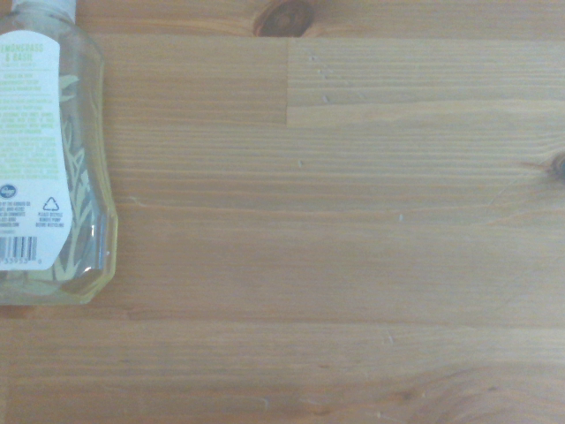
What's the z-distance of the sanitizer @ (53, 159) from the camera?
232mm
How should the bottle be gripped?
Gently, around its sides, keeping it upright.
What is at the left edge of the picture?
It is a clear bottle with a white label and green text, likely a liquid soap or sanitizer.
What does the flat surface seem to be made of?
It seems to be made of light brown wood planks.
